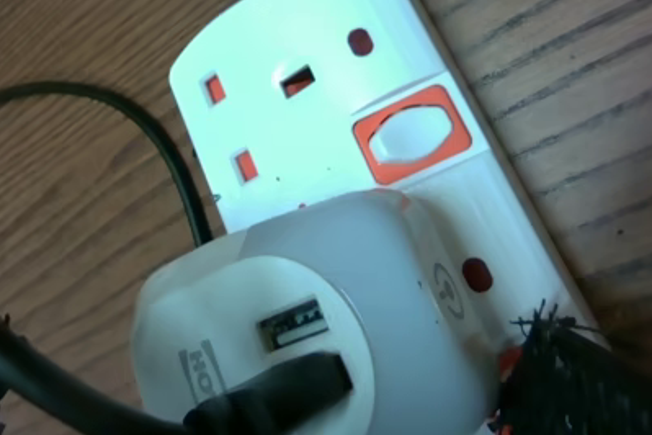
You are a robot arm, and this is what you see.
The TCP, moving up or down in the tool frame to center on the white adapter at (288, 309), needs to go 0.01 m up.
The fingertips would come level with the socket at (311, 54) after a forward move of 0.05 m.
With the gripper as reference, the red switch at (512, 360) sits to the right.
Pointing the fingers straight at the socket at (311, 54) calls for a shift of 0.01 m right and 0.04 m up.
